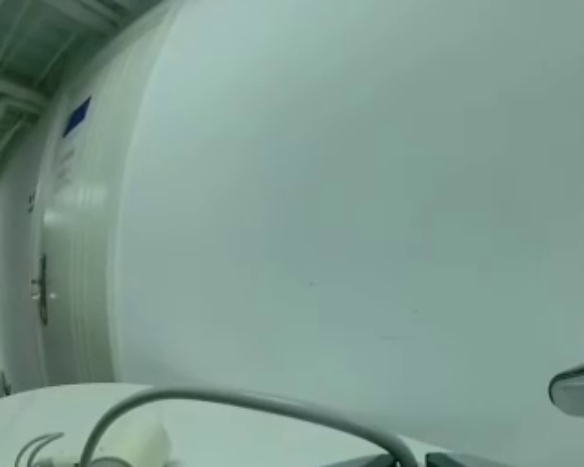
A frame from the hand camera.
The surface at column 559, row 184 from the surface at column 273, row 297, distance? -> Between the surface at column 559, row 184 and the surface at column 273, row 297, the distance is 55.7 centimeters.
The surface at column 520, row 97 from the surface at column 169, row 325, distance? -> Between the surface at column 520, row 97 and the surface at column 169, row 325, the distance is 89.1 centimeters.
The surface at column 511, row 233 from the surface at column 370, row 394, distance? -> Between the surface at column 511, row 233 and the surface at column 370, row 394, the distance is 37.4 centimeters.
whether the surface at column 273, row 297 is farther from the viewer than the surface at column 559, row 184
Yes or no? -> yes
